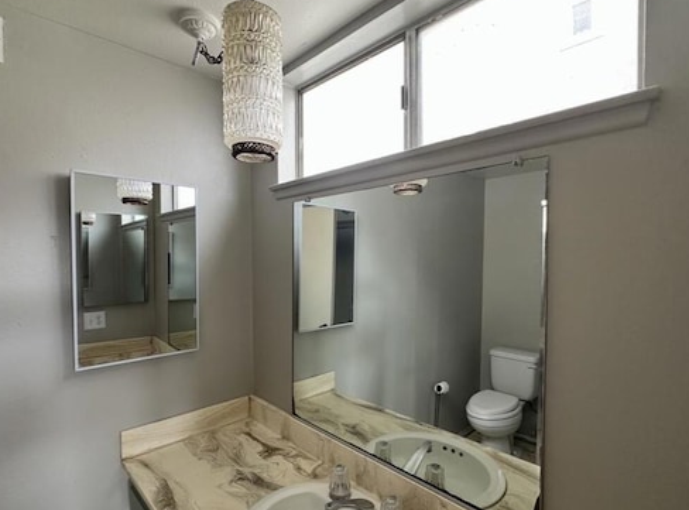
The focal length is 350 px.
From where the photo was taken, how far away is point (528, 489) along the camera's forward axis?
79 cm

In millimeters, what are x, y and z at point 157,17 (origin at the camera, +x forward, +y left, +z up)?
(1174, 602, 761)

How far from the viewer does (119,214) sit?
1312mm

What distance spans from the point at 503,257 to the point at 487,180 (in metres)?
0.20

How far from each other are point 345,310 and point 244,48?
86 centimetres

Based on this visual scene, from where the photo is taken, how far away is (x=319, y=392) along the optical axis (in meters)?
1.37

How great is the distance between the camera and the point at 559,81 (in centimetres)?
87

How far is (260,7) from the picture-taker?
2.75 feet

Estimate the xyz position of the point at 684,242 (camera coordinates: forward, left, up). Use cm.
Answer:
(61, -59, 2)

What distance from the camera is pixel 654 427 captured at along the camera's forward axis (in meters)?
0.63

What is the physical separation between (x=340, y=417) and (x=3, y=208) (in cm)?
129

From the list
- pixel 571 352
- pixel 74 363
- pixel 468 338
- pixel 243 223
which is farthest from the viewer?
pixel 243 223

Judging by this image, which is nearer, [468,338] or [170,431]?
[468,338]

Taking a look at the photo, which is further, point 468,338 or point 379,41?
point 379,41

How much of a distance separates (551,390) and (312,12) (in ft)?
4.17

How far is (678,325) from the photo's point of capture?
0.61 metres

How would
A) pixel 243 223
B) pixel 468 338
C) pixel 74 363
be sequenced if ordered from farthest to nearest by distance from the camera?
1. pixel 243 223
2. pixel 74 363
3. pixel 468 338

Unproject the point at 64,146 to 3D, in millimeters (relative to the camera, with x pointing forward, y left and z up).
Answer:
(1208, 940, 361)

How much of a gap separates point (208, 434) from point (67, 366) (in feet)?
2.00

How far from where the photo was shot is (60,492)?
117 cm

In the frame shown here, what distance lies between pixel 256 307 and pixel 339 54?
1.12m

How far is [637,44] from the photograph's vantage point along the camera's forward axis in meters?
0.75
